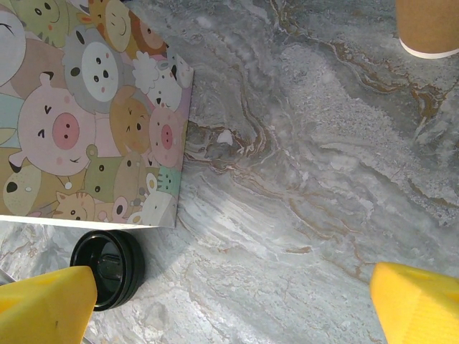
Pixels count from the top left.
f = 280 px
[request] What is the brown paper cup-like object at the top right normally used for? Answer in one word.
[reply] Drinking
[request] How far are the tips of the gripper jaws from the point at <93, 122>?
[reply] 18.3 centimetres
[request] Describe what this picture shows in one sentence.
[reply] A box-like item printed with cartoon animals, a round black object and part of a brown cup-like object sit on a grey marbled surface, with yellow gripper fingers at the bottom corners.
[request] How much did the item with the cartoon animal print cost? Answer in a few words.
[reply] Can't tell from the photo.
